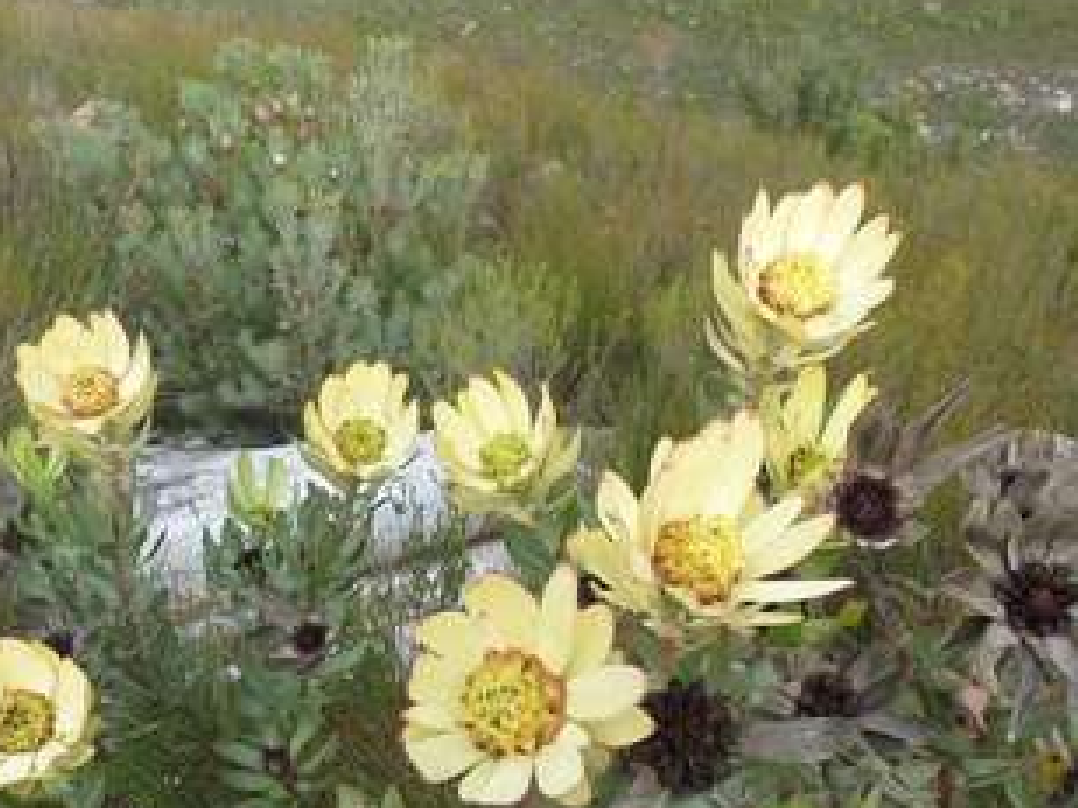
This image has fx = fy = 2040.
Q1. What's the z-distance of the pale yellow flower head located at column 701, row 536 from the camera? No need to be exact.
A1. approximately 70 centimeters

Q2. If I drew a straight line from the point at column 1030, row 501 to the pale yellow flower head located at column 701, row 536, how long would it be? No need to be exact.
A2. approximately 12 centimeters

Q3. Guess how far the seed cone located at column 687, row 736 is from the lens. No need to be exact.
A3. approximately 70 centimeters

Q4. Who's closer to the camera, the point at column 810, row 445 or the point at column 743, row 557?
A4. the point at column 743, row 557

Q5. So how far away from us is the point at column 1030, row 501 in this picture? No need to be exact.
A5. approximately 73 centimeters

Q6. Distance from the point at column 810, row 445 to the seed cone located at column 687, row 736? No need to be exact.
A6. approximately 17 centimeters

